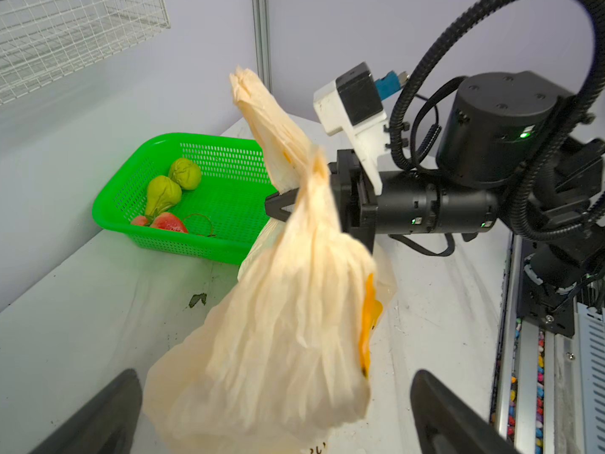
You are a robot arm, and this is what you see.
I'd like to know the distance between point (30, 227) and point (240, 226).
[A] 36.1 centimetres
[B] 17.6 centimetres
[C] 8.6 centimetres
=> A
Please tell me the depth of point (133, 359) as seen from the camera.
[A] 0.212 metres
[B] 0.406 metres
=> B
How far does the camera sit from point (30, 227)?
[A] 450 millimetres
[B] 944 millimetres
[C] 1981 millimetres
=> A
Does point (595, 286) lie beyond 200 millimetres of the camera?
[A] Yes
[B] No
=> A
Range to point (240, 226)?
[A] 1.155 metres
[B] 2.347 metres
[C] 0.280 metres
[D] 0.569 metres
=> D
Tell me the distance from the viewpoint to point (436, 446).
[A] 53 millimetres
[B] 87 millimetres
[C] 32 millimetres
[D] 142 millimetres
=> B
